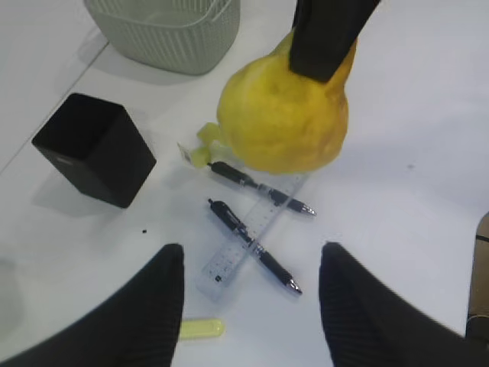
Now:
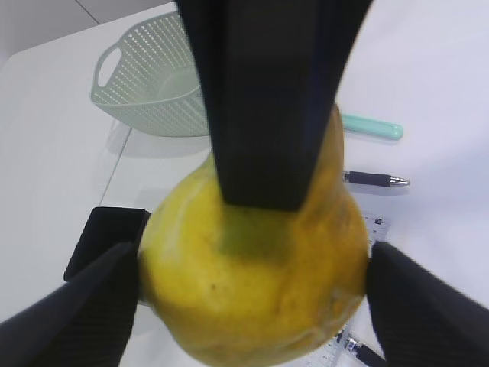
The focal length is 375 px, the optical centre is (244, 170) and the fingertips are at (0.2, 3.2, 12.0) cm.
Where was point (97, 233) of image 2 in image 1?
[73, 114]
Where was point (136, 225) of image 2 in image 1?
[114, 116]
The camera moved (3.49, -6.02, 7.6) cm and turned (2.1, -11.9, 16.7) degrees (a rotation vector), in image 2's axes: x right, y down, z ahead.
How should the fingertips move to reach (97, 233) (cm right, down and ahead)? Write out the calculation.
Match in image 1: (73, 114)
Lens distortion: small
Without the rotation = (73, 114) rotated by (-2.1, 11.9, -16.7) degrees = (153, 168)
Disparity in y = 168 − 233 = -65 px
Pixels from centre = 168 − 170 = -2 px
Depth = (focal length × move down − pixels from centre × move ahead) / disparity = (375 × (-6.02) − (-2) × 7.6) / (-65) = (-2257.5 − (-15.2)) / (-65) = -2242.3 / (-65) = 34.5 cm
Right of the camera ≈ -13.4 cm
Down from the camera ≈ 5.7 cm
Offset = (right, down, depth) − fingertips = (-13.4, 5.7, 34.5) − (0.2, 3.2, 12.0) = (-13.6, 2.5, 22.5) cm
Between the fingers? no
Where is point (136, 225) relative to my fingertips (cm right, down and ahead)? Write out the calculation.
Match in image 1: (114, 116)
Lens distortion: small
Without the rotation = (114, 116) rotated by (-2.1, 11.9, -16.7) degrees = (188, 159)
Disparity in y = 159 − 225 = -66 px
Pixels from centre = 159 − 170 = -11 px
Depth = (focal length × move down − pixels from centre × move ahead) / disparity = (375 × (-6.02) − (-11) × 7.6) / (-66) = (-2257.5 − (-83.6)) / (-66) = -2173.9 / (-66) = 32.9 cm
Right of the camera = (x − centre x) × depth / focal length = (136 − 244) × 32.9 / 375 = -9.5 cm
Down from the camera = (y − centre y) × depth / focal length = (225 − 170) × 32.9 / 375 = 4.8 cm
Offset = (right, down, depth) − fingertips = (-9.5, 4.8, 32.9) − (0.2, 3.2, 12.0) = (-9.7, 1.6, 20.9) cm
Between the fingers? no
